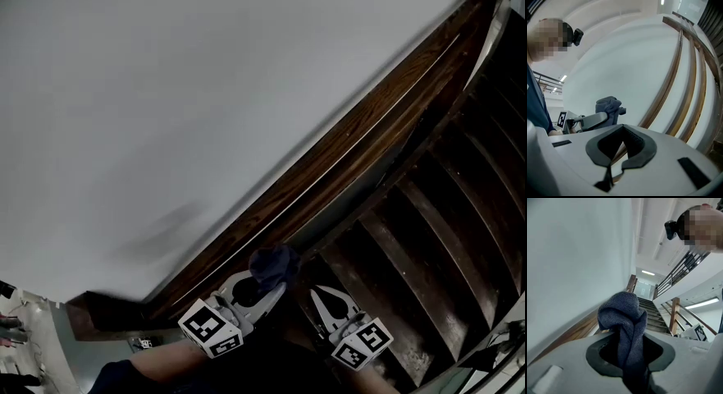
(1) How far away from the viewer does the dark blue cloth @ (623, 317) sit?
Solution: Around 8.1 cm.
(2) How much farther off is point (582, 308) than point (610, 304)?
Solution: Around 23.0 cm.
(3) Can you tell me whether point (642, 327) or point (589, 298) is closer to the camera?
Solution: Point (642, 327).
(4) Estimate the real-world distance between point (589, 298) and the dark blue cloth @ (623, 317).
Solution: Around 35.5 cm.
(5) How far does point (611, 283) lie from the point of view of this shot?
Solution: Around 62.1 cm.
